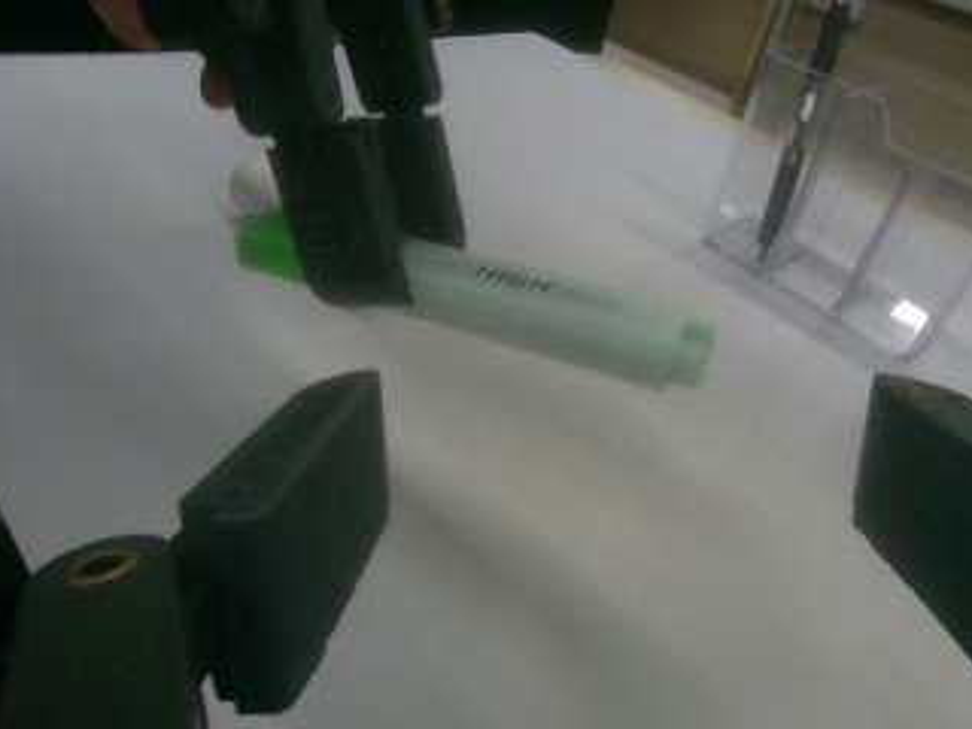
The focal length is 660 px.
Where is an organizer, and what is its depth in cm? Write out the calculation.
Position in the image: (903, 195)
Opposite edges: (816, 308), (927, 85)
Size in pixels = √((927 − 816)² + (308 − 85)²) = 249 px
Real size ≈ 11.8 cm
Distance = focal length × real size ÷ size in pixels = 660 × 11.8 ÷ 249 = 31.3 cm
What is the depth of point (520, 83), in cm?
50.8
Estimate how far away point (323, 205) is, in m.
0.143
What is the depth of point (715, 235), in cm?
36.2
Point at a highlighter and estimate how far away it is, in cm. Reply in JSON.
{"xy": [557, 311], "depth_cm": 15.4}
